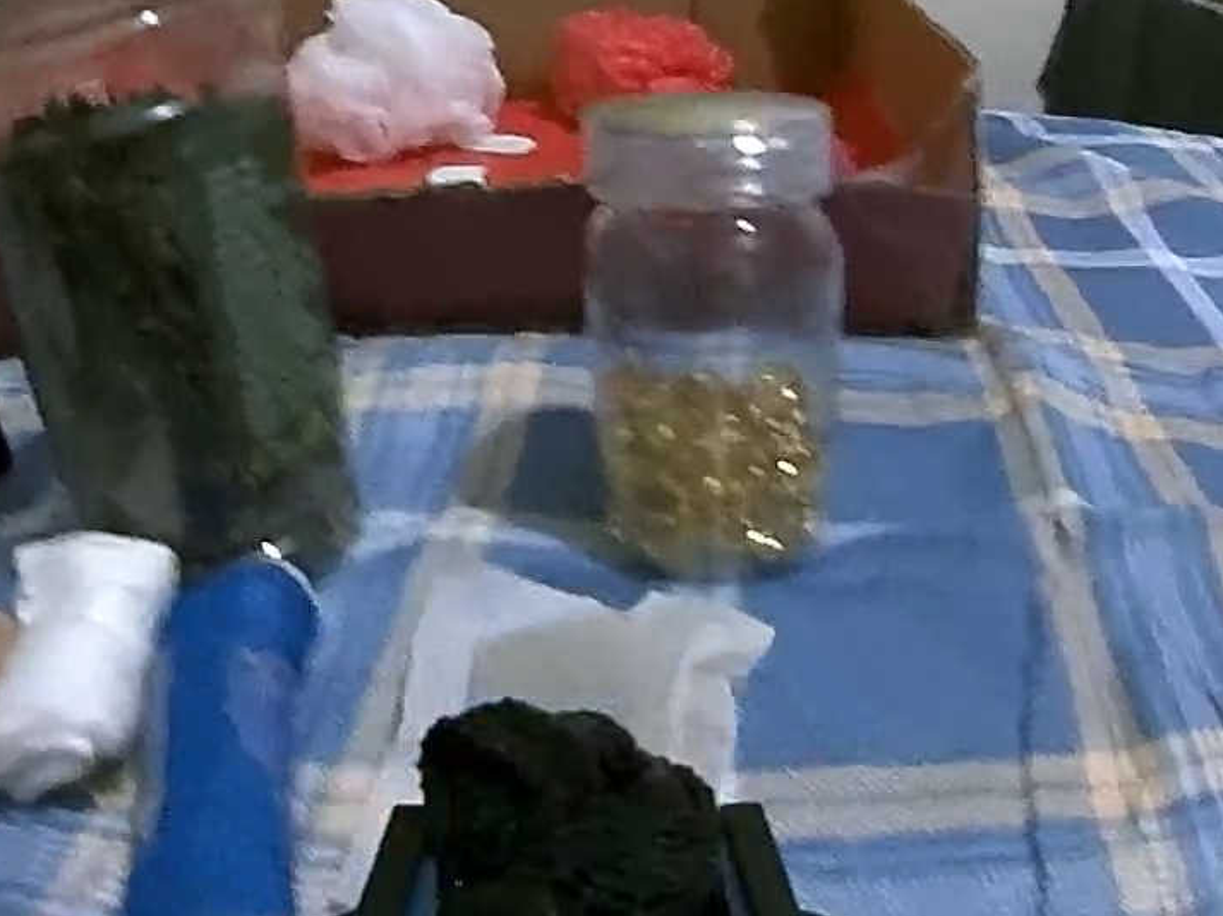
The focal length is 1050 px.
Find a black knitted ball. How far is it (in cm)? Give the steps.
Position in the image: (572, 906)
Opposite edges: (435, 910), (721, 895)
Apparent size = sqrt((721 - 435)**2 + (910 - 895)**2) = 286 px
Actual size ~ 2.9 cm
Depth = focal length * actual size / apparent size = 1050 * 2.9 / 286 = 10.6 cm
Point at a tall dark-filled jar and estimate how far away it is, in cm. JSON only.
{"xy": [160, 239], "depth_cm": 14.5}
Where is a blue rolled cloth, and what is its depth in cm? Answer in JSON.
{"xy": [216, 786], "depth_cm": 13.6}
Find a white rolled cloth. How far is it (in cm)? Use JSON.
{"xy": [71, 685], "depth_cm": 14.6}
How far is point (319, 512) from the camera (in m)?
0.19
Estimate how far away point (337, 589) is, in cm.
18.9
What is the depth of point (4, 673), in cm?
15.1
